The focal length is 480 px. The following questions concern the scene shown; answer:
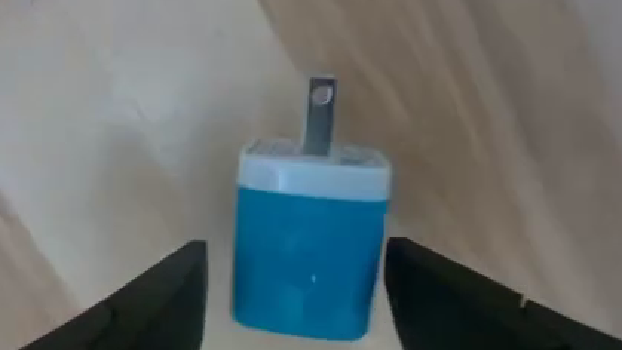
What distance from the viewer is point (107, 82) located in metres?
0.134

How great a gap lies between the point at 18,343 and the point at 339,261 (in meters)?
0.121

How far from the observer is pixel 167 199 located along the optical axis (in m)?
0.142

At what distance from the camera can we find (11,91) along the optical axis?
132mm

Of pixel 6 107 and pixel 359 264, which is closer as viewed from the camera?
pixel 359 264

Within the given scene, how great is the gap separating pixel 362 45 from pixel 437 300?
7.8 centimetres

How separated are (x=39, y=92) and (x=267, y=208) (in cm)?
8.5

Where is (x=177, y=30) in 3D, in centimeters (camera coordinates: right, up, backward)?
(-3.8, 4.1, -13.2)

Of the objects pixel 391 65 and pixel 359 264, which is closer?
pixel 359 264

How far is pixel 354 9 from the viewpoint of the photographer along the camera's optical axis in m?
0.134

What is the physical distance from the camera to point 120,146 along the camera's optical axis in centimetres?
13.8

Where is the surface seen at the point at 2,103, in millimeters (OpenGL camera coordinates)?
(-91, 21, -133)

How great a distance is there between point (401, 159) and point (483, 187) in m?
0.026

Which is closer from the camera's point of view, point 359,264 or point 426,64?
point 359,264

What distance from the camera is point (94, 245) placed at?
14.4 cm

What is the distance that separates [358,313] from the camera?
0.343ft

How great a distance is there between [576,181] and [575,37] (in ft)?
0.136

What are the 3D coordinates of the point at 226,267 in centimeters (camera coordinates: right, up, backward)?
(-2.7, -2.9, -14.9)

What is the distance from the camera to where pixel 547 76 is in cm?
14.2

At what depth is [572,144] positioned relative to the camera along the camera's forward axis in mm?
147
